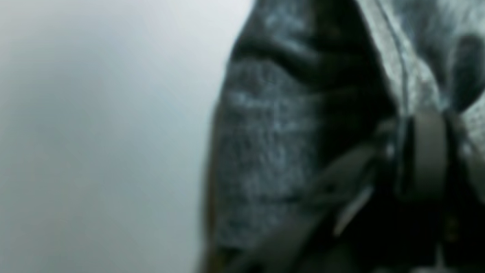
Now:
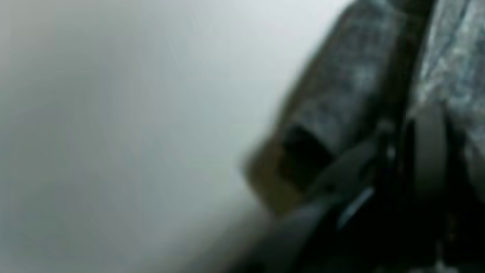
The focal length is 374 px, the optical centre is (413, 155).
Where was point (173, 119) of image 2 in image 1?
out of view
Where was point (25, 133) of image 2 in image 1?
out of view
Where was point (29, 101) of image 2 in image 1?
out of view
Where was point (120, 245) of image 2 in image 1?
out of view
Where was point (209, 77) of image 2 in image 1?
out of view
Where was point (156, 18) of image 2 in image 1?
out of view
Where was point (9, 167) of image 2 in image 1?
out of view
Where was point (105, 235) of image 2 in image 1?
out of view
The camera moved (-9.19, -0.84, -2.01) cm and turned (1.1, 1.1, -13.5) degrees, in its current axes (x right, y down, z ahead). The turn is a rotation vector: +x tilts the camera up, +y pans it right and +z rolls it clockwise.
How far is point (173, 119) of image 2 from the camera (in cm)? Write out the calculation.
Same point in image 1: out of view, so can't triangulate
Depth by eye ~ 10.8 cm
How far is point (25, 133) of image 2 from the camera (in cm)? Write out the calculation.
Same point in image 1: out of view, so can't triangulate
Depth by eye ~ 9.1 cm
